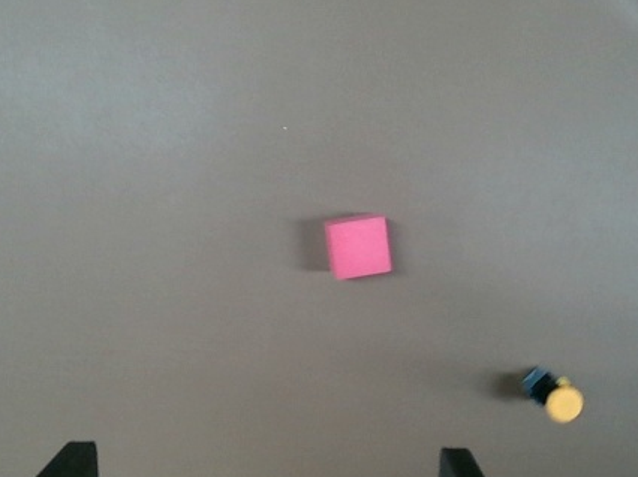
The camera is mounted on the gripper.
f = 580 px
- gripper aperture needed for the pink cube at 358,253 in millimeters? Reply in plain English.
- The breadth of the pink cube at 358,253 is about 62 millimeters.
